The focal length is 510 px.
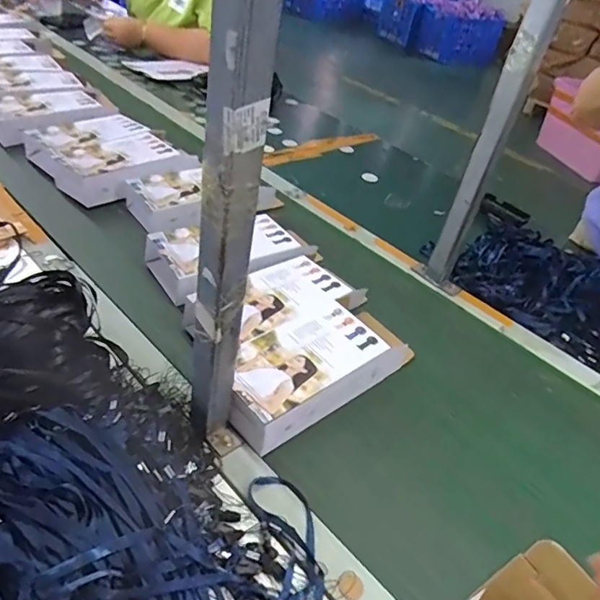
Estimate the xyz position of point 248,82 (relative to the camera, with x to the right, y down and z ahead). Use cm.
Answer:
(-3.1, -13.0, 30.4)

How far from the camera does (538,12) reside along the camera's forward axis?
0.554 metres

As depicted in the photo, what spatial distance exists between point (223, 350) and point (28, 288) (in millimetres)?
234

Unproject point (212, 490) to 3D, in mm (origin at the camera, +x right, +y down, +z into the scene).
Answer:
(-80, 173, 461)

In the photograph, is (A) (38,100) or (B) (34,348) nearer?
(B) (34,348)

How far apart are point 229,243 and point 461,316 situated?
0.473m

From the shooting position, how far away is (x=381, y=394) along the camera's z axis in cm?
73.5

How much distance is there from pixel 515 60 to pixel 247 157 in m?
0.419

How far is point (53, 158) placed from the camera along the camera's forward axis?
79.6 cm

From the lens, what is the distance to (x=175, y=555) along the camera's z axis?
38.3cm

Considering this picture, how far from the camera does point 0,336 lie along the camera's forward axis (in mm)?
485

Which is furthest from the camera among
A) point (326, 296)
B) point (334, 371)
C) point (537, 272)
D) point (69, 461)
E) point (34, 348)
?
point (537, 272)

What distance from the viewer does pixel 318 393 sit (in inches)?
20.50

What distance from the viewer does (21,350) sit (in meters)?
0.478

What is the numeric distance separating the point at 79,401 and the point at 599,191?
953 millimetres

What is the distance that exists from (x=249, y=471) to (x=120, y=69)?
1201mm

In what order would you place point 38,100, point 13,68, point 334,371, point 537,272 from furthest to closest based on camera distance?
point 13,68 > point 38,100 > point 537,272 > point 334,371

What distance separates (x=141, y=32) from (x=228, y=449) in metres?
1.306

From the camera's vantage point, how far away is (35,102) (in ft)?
3.056

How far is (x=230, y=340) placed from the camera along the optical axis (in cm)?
44.2

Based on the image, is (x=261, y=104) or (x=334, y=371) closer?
(x=261, y=104)

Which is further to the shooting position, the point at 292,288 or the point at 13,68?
the point at 13,68

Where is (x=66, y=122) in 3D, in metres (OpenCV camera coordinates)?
(-0.409, -0.312, 0.889)
